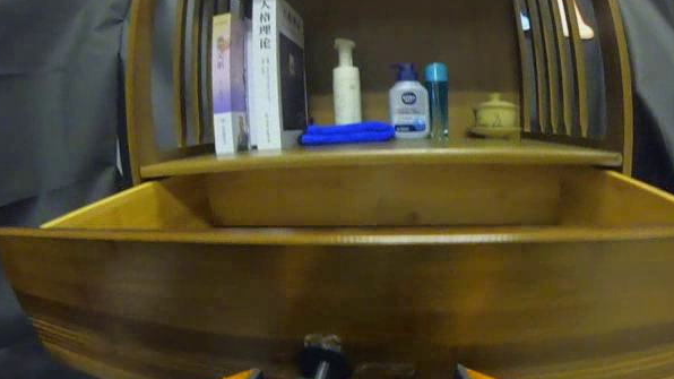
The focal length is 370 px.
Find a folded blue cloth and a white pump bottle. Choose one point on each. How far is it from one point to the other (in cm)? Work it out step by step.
Folded blue cloth: at (347, 132), depth ≈ 51.6 cm
White pump bottle: at (347, 82), depth ≈ 55.7 cm
Gap in the image plane ≈ 11.5 cm
Depth gap = 55.7 - 51.6 = 4.1 cm
Total distance = sqrt(gap in the image plane^2 + depth gap^2) = sqrt(11.5^2 + 4.1^2) = 12.2 cm
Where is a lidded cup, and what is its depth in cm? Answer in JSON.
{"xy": [495, 113], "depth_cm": 54.0}
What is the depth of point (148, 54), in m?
0.348
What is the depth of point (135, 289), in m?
0.156
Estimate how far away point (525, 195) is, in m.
0.426
